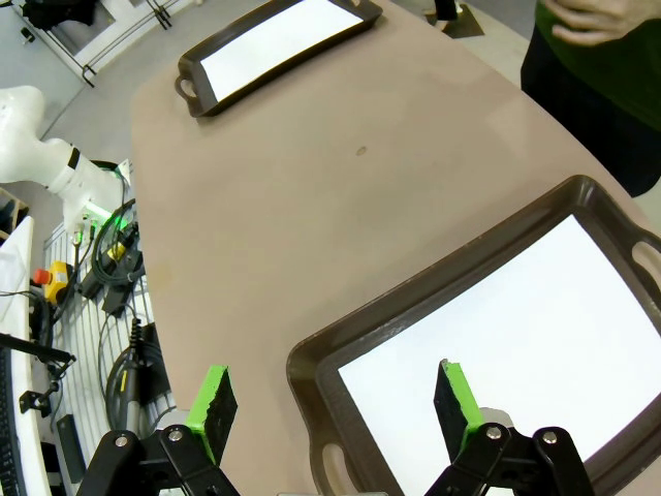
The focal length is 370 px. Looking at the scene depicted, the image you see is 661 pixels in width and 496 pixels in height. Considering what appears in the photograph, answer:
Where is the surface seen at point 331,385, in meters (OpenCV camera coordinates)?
(-0.002, 0.127, 0.358)

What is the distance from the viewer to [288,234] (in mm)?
454

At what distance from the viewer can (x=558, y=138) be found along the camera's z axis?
0.389 m

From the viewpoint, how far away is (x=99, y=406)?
2.049 ft

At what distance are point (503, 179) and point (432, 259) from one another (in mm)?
131

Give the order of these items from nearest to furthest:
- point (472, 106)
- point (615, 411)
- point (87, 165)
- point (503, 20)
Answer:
point (615, 411) → point (472, 106) → point (87, 165) → point (503, 20)

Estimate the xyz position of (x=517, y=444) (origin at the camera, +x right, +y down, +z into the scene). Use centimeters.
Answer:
(5.1, 5.1, 8.5)

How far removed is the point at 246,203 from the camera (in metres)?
0.496

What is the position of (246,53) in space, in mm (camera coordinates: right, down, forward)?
(-175, -415, 661)

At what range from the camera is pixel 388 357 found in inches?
13.87

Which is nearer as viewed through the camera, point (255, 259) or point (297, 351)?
point (297, 351)

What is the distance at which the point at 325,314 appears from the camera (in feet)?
1.305

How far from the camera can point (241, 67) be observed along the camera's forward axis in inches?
25.32

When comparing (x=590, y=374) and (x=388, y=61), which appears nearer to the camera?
(x=590, y=374)

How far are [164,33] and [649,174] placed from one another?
13.561ft

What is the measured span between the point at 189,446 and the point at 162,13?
14.618 feet

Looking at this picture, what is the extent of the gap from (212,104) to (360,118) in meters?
0.299

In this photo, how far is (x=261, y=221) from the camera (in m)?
0.475

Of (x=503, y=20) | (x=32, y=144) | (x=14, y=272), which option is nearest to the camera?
(x=32, y=144)

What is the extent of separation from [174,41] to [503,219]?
3.661 metres

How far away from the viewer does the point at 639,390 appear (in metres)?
0.254

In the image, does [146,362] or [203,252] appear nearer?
[203,252]

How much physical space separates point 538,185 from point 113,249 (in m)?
0.813
